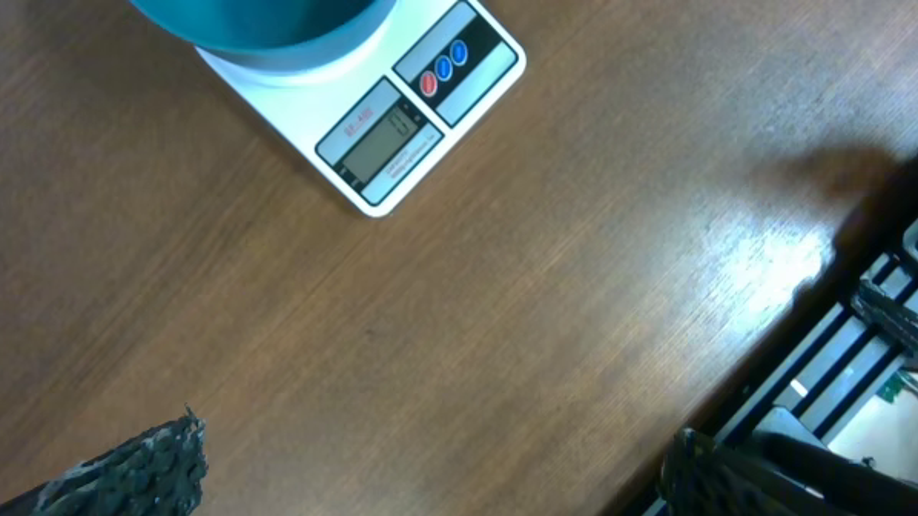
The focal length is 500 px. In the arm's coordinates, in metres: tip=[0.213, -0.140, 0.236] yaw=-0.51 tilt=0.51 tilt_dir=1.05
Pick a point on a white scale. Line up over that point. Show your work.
White scale: pixel (378, 112)
Spot straight below the gripper: (440, 345)
Offset right in the image: about -0.041 m
Offset up in the image: about 0.153 m
Image right, in the arm's axes = (cos(yaw), sin(yaw)) = (cos(-0.51), sin(-0.51)) = (0.873, -0.488)
Image up, in the arm's axes = (-sin(yaw), cos(yaw)) = (0.488, 0.873)
Move = offset right * image right + offset up * image up = -0.041 * (0.873, -0.488) + 0.153 * (0.488, 0.873) = (0.039, 0.154) m
Target = tip + move = (0.213, -0.140) + (0.039, 0.154) = (0.252, 0.014) m
Length of the move = sqrt(0.039^2 + 0.154^2) = 0.159 m
Lined up before the move (within 0.02 m)? 0.159 >= 0.02, so no
